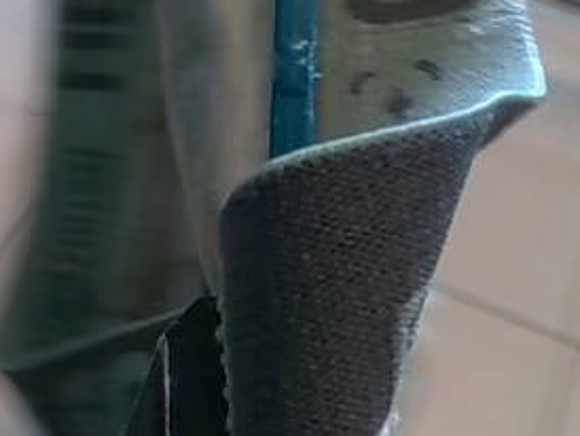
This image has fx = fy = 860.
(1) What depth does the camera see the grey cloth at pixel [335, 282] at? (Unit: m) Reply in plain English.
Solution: The depth of the grey cloth at pixel [335, 282] is 0.062 meters.
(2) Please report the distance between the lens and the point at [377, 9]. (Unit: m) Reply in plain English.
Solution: The point at [377, 9] has a depth from the camera of 0.082 meters.
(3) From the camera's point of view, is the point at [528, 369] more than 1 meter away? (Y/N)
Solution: N.
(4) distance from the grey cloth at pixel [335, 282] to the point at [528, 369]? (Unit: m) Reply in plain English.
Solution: The distance of the grey cloth at pixel [335, 282] from the point at [528, 369] is about 0.791 meters.
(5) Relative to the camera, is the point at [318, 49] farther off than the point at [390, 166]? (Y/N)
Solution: Y.
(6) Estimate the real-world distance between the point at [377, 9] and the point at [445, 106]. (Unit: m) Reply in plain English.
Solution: The distance from the point at [377, 9] to the point at [445, 106] is 0.013 meters.
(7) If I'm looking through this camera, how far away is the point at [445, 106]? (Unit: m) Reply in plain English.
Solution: Seen from the camera, the point at [445, 106] lies at a depth of 0.076 meters.
